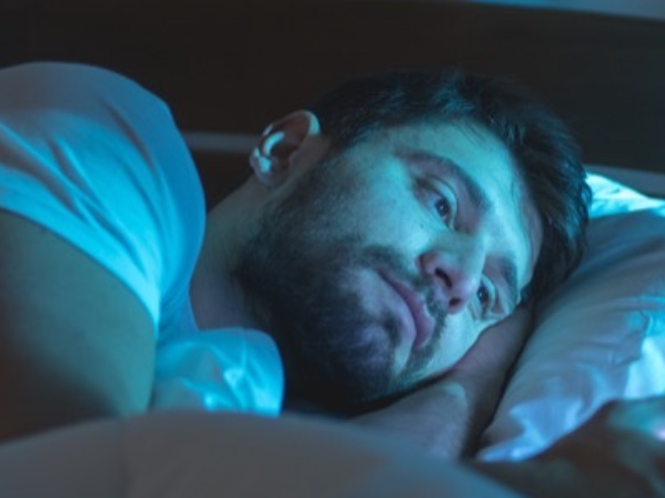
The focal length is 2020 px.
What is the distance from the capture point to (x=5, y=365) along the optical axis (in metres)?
1.21

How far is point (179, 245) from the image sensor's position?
4.57 feet

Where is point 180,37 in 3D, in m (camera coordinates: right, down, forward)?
(-0.14, -0.20, 1.92)

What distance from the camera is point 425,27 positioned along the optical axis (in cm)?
186

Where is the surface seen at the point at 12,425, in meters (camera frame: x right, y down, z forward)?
(-0.19, 0.10, 1.19)

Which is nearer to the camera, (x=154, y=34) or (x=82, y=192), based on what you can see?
(x=82, y=192)

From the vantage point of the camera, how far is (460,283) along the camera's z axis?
1452mm

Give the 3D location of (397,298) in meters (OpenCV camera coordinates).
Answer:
(0.05, 0.04, 1.45)

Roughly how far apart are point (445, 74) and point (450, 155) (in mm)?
112

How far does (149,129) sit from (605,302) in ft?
1.16

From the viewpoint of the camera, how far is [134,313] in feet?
4.23

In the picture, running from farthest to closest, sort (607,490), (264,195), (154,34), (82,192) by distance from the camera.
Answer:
(154,34) → (264,195) → (82,192) → (607,490)

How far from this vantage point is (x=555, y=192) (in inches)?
61.0

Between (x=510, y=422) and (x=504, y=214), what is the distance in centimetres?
22

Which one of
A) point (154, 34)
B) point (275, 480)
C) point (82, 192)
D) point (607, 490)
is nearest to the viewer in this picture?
point (275, 480)

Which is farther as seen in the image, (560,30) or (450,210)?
(560,30)

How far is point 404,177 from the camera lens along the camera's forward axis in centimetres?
151

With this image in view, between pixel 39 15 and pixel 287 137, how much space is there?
1.40 feet

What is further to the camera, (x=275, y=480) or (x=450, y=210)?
(x=450, y=210)

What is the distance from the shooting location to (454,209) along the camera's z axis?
4.94ft

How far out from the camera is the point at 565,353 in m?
1.41

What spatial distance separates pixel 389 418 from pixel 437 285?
112 millimetres

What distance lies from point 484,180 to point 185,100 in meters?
0.48
